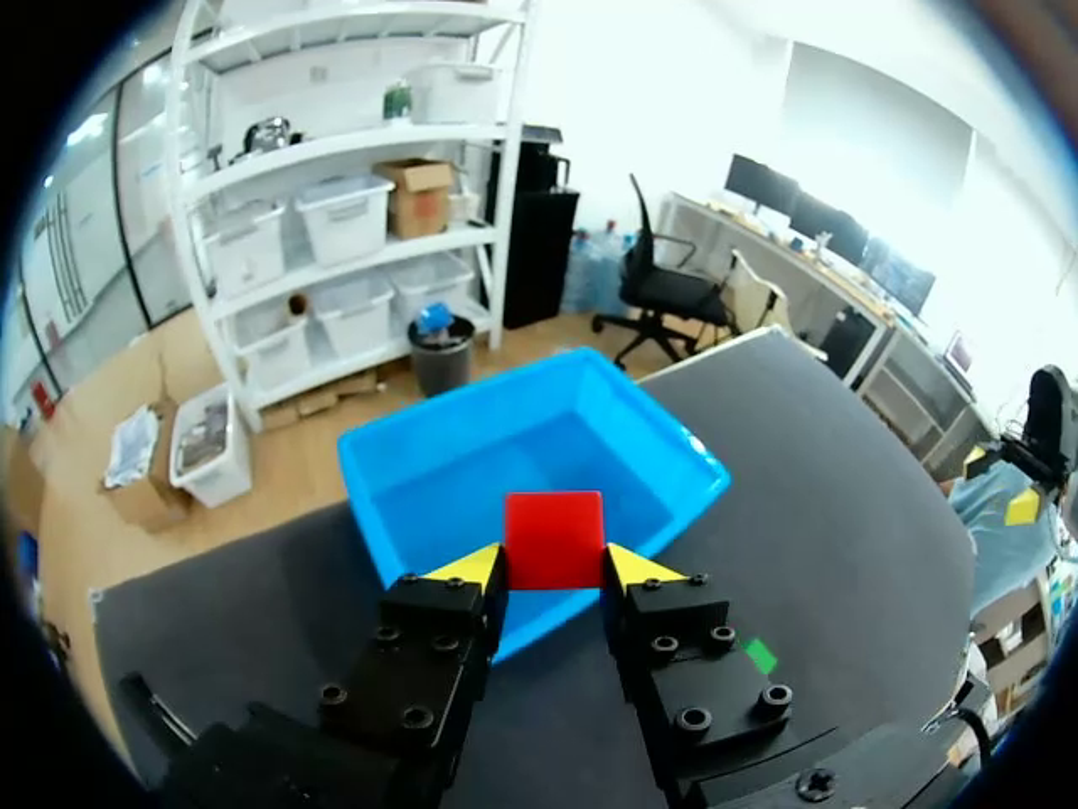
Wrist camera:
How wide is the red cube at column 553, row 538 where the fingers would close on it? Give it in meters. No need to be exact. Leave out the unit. 0.03
